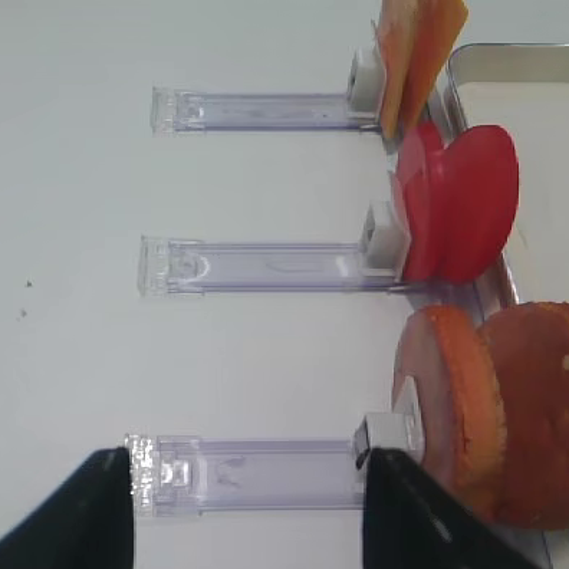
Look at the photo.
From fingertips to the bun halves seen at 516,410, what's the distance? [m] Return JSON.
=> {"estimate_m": 0.201}
